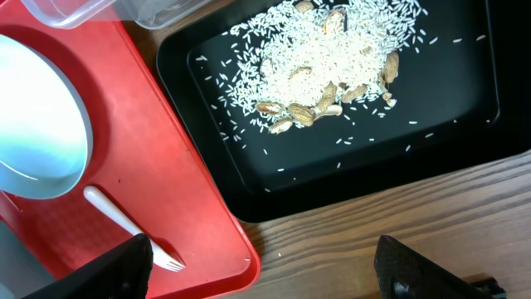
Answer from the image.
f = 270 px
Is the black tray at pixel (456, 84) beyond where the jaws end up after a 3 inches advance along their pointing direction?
yes

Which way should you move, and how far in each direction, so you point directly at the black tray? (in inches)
right by 6.5 inches / up by 1.0 inches

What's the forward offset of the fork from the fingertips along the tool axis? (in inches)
7.6 inches

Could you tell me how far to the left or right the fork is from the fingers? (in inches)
left by 8.0 inches

